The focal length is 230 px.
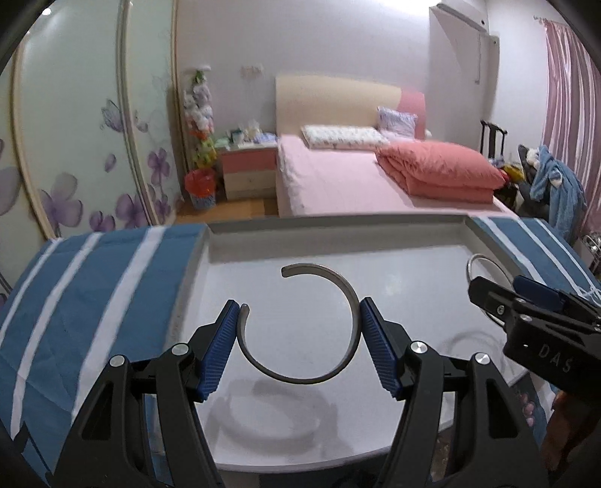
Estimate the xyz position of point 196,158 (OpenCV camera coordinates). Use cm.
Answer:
(-89.5, -74.0, 177.1)

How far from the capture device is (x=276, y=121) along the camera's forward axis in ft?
5.96

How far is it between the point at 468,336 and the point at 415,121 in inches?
93.28

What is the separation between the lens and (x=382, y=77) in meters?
1.69

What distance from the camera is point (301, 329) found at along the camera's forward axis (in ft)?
0.56

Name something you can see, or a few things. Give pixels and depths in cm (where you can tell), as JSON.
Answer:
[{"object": "open grey cuff bangle", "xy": [340, 358]}, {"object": "shallow white tray", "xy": [338, 229], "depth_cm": 24.6}, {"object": "pink bed", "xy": [357, 180], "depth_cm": 119.2}]

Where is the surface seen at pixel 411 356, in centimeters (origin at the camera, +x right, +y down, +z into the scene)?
(4.0, 4.0, 6.9)

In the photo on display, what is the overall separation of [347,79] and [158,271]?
7.075 ft

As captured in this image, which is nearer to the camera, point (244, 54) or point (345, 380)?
point (345, 380)

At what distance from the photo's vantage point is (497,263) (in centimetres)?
20.1

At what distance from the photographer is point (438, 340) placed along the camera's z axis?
15.4 cm

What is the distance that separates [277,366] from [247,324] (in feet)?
0.14

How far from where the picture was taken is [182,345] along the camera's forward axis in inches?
2.83

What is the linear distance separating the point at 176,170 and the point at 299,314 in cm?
202.2

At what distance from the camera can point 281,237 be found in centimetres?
24.0

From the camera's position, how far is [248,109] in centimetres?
177.2

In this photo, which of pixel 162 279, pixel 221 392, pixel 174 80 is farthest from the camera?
pixel 174 80

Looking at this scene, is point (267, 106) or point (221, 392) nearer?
point (221, 392)
